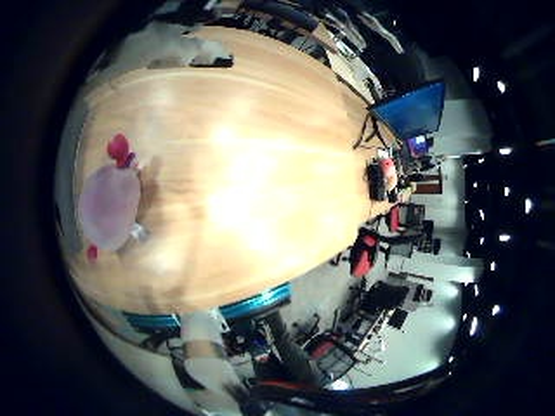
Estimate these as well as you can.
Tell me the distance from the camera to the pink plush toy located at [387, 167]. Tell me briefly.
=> Roughly 61.9cm from the viewpoint.
